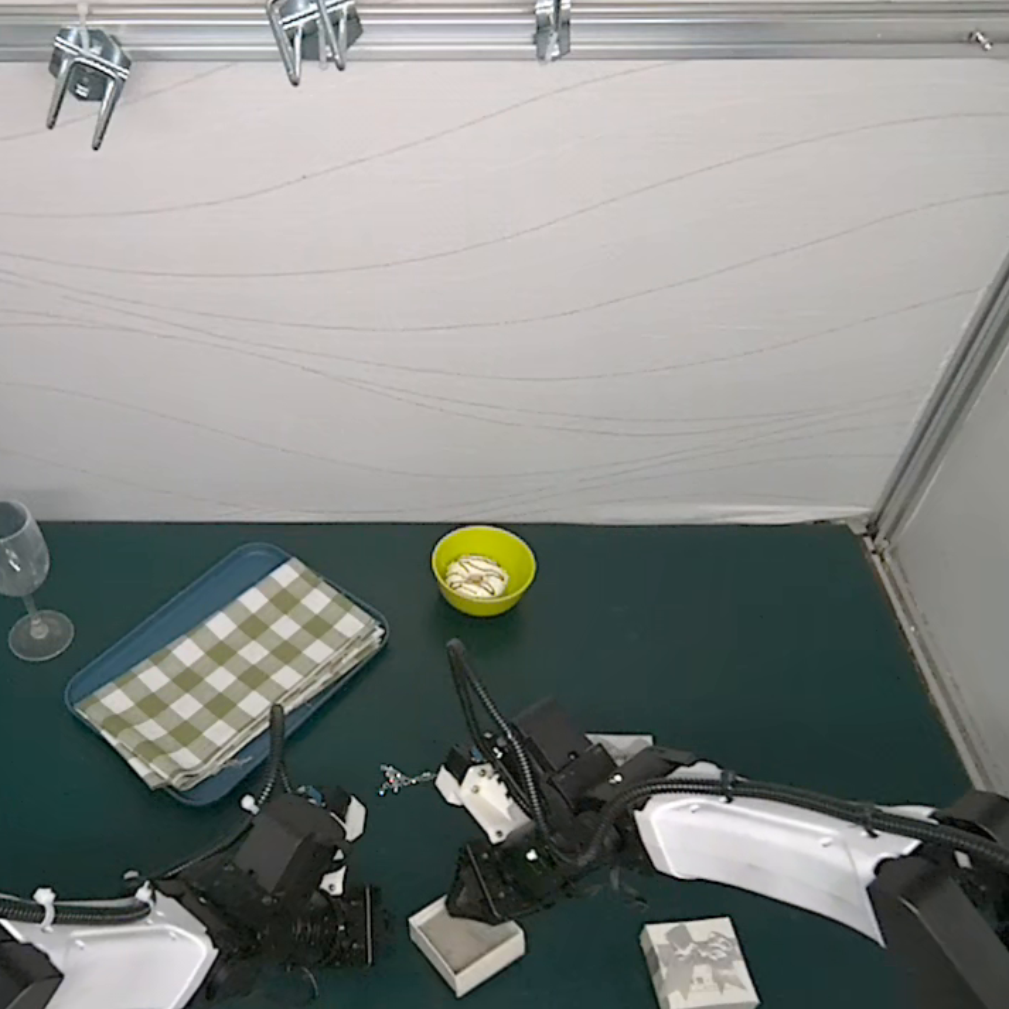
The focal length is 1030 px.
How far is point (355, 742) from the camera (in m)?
1.093
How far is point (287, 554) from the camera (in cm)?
119.4
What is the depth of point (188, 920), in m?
0.667
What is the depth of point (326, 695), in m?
1.069
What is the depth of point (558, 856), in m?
0.766
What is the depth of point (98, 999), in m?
0.562
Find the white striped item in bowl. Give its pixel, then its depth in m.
(476, 575), 1.153 m
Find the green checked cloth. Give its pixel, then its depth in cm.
(208, 696), 107.7 cm
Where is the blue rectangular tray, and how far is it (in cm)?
(177, 621), 114.1 cm
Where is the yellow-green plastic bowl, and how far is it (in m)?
(514, 554), 1.162 m
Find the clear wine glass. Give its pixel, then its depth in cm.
(7, 545), 99.7 cm
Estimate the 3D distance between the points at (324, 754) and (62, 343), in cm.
50.0
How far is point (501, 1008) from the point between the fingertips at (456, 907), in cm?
9.0
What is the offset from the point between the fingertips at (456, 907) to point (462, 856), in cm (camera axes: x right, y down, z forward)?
-0.4, -6.6, -9.3
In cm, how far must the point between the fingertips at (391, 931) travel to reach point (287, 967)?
14.8
